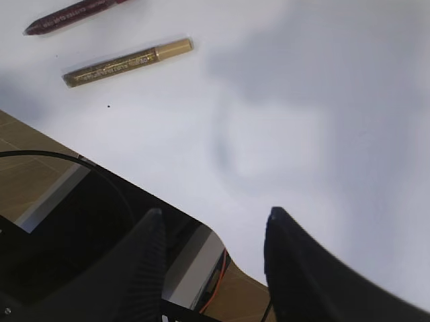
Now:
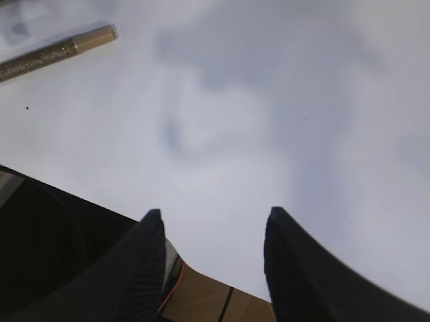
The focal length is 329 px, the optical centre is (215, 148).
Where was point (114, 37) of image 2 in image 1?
[191, 48]
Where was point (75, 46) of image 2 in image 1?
[157, 54]
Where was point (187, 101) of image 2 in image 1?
[251, 109]
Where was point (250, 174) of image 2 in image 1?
[305, 183]
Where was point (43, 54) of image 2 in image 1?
[129, 59]
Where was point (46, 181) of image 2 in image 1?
[117, 172]
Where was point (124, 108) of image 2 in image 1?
[193, 111]
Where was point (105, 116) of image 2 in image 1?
[175, 118]
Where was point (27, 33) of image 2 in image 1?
[117, 41]
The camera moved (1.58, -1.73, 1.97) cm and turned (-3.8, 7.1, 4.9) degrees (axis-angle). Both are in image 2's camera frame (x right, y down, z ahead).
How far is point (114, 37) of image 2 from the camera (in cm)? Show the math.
Match in image 1: (191, 48)
Lens distortion: small
Without the rotation = (191, 48) rotated by (3.8, -7.1, -4.9) degrees = (139, 26)
Parallax in x = 139 - 114 = 25 px
Pixels from centre = 139 - 215 = -76 px
Depth = (focal length * move right - pixels from centre * move ahead) / parallax = (329 * 1.58 - (-76) * 1.97) / 25 = (519.82 - (-149.72)) / 25 = 669.54 / 25 = 26.8 cm
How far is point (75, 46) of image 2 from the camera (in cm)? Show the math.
Match in image 1: (157, 54)
Lens distortion: small
Without the rotation = (157, 54) rotated by (3.8, -7.1, -4.9) degrees = (103, 34)
Parallax in x = 103 - 75 = 28 px
Pixels from centre = 103 - 215 = -112 px
Depth = (focal length * move right - pixels from centre * move ahead) / parallax = (329 * 1.58 - (-112) * 1.97) / 28 = (519.82 - (-220.64)) / 28 = 740.46 / 28 = 26.4 cm
